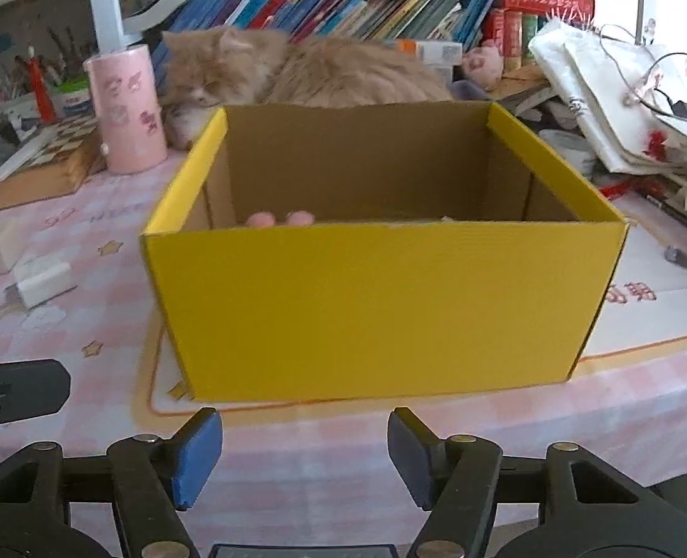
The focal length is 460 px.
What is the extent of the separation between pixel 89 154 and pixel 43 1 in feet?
1.843

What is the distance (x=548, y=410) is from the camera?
0.852 ft

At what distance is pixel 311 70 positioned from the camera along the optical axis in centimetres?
52.6

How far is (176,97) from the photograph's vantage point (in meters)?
0.582

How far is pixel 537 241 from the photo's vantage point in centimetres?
20.6

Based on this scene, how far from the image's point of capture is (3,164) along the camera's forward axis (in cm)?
52.4

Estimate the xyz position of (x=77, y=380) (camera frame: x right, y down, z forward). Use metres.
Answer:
(-0.178, 0.067, 0.273)

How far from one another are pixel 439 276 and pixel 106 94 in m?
0.487

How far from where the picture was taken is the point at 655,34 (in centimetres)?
65.6

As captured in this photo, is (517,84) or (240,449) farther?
(517,84)

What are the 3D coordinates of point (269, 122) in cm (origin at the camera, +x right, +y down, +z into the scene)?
(-5.9, -13.1, 37.3)

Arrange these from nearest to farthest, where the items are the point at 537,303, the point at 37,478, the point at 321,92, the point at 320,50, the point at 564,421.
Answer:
the point at 37,478 < the point at 537,303 < the point at 564,421 < the point at 321,92 < the point at 320,50

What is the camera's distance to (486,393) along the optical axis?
10.60 inches

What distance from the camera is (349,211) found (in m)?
0.430

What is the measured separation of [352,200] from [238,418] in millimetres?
237

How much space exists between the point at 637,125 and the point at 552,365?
481 mm

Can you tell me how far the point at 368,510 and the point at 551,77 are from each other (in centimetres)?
58.5

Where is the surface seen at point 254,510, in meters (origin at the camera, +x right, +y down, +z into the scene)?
(-0.055, 0.148, 0.271)

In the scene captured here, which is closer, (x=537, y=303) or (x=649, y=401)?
(x=537, y=303)

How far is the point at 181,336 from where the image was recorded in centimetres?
22.9

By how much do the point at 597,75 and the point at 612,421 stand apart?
0.538 metres

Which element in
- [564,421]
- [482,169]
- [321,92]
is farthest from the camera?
[321,92]
